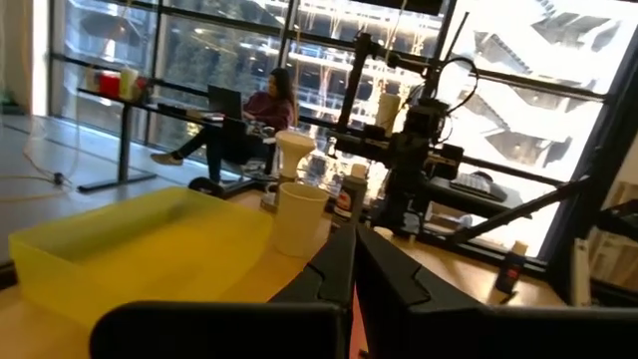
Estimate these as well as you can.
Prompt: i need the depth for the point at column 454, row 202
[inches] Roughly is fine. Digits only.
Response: 43

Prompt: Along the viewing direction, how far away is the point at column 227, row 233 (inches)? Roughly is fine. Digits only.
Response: 21

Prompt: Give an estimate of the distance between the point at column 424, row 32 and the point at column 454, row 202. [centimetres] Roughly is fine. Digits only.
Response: 273

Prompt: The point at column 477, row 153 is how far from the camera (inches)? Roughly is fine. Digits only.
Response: 130

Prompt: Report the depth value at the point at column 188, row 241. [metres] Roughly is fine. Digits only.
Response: 0.51

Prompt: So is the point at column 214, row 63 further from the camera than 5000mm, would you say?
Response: No.

